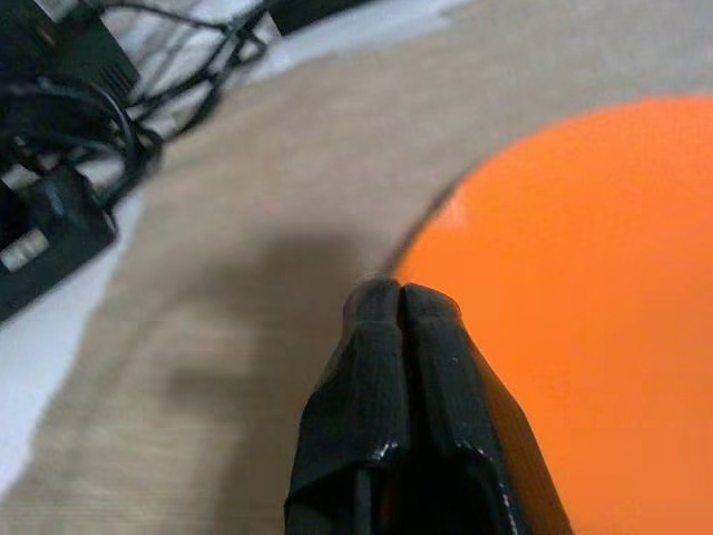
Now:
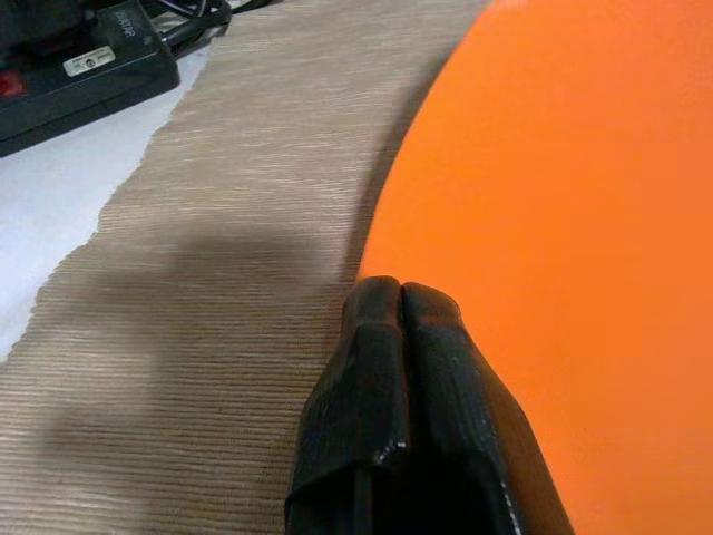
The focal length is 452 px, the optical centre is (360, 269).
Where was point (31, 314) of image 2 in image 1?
out of view
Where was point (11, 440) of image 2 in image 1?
out of view
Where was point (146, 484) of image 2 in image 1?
out of view
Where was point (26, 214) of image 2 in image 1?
out of view
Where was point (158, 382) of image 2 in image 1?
out of view
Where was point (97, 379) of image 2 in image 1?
out of view
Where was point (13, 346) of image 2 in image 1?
out of view
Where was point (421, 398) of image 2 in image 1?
on the gripper
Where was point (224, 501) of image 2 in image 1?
out of view
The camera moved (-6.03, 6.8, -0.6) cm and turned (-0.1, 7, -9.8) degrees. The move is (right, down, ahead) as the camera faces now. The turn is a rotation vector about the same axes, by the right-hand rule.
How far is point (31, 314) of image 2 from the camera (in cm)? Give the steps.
Match in image 1: out of view, so can't triangulate
Depth: about 15.5 cm
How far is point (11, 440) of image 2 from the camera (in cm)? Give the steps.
Match in image 1: out of view, so can't triangulate
Depth: about 12.3 cm
